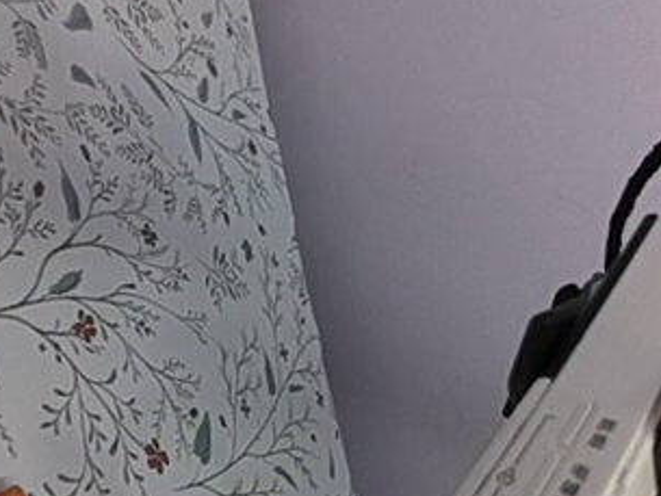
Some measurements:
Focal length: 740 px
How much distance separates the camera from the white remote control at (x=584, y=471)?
Around 10 cm.
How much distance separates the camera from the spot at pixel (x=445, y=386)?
Around 64 cm.
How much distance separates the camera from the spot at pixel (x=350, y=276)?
Around 68 cm.
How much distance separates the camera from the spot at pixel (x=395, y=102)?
Around 69 cm.
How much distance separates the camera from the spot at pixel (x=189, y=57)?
Around 53 cm.
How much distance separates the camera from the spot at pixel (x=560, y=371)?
Around 12 cm.
